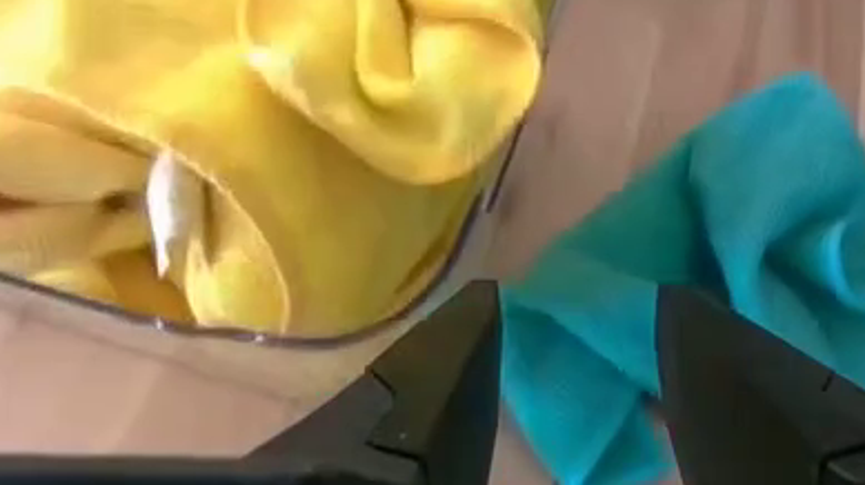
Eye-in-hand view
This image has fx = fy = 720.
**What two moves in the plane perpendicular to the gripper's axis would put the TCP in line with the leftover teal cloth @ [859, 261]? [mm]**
Shift 96 mm right and 42 mm down.

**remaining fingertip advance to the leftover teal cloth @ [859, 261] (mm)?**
That'd be 110 mm.

